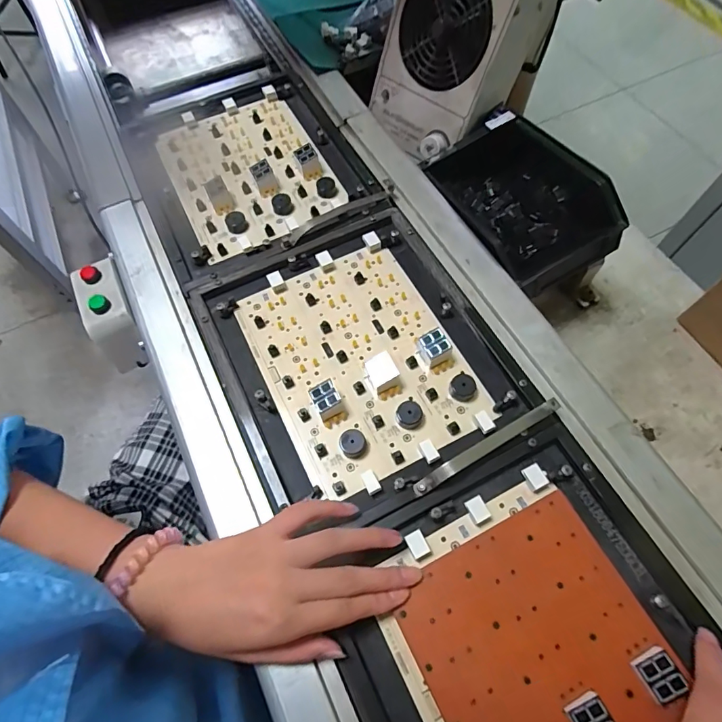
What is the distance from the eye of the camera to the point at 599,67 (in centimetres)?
169.6

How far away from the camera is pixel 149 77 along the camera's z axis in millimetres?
785

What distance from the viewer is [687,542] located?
1.056ft

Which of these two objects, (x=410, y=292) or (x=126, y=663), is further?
(x=410, y=292)

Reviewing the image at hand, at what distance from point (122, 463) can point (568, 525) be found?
539mm

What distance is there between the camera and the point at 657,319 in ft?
1.75

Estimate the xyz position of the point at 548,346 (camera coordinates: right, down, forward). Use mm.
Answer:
(165, -13, 393)

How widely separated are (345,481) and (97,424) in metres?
1.10

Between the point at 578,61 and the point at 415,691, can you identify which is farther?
the point at 578,61

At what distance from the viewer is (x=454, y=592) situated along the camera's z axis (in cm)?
31.0

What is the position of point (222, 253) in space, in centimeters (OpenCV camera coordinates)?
(-14.3, -11.1, 46.1)

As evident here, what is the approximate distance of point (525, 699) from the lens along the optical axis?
284mm

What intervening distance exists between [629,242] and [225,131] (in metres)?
0.53

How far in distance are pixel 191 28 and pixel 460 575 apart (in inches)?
38.78

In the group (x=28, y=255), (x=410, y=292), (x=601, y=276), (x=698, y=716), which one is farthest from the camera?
(x=28, y=255)

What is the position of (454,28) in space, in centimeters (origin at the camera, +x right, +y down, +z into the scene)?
(10.2, -36.0, 48.3)

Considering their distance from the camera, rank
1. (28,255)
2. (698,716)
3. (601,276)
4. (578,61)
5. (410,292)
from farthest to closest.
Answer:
(578,61)
(28,255)
(601,276)
(410,292)
(698,716)

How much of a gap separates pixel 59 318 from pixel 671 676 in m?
1.57

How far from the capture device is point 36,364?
4.250 feet

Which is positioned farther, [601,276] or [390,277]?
[601,276]

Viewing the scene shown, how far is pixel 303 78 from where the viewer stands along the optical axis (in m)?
0.58

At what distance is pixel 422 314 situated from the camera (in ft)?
1.38

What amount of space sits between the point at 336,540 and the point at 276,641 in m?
0.07
